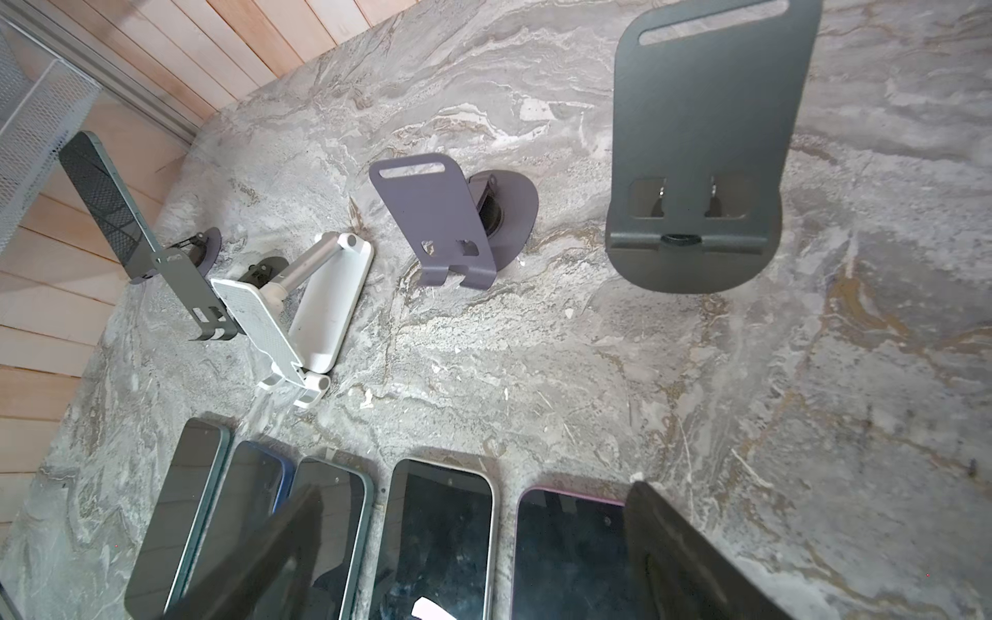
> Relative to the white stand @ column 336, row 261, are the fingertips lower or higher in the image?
The fingertips are lower in the image.
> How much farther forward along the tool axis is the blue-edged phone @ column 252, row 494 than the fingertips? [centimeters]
Still 11.7cm.
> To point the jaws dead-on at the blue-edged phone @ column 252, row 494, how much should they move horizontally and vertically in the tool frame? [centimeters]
The gripper should go 16.6cm to the left and 15.5cm down.
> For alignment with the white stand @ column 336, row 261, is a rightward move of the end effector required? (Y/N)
N
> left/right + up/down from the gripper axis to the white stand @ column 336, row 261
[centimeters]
Aligning the claw with the white stand @ column 336, row 261 in gripper coordinates takes 11.7cm to the left and 2.0cm down.
